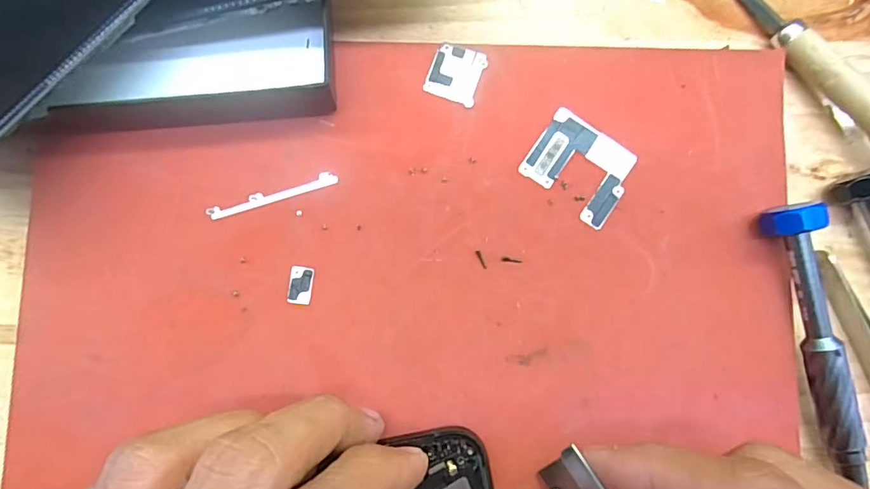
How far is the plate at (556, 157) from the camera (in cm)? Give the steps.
Edges: (536, 139), (622, 196)
Real span ≈ 3.4 cm
Span in pixels = sqrt((622 - 536)^2 + (196 - 139)^2) = 103 px
Focal length ≈ 490 px
Depth = focal length * real span / span in pixels = 490 * 3.4 / 103 = 16.2 cm
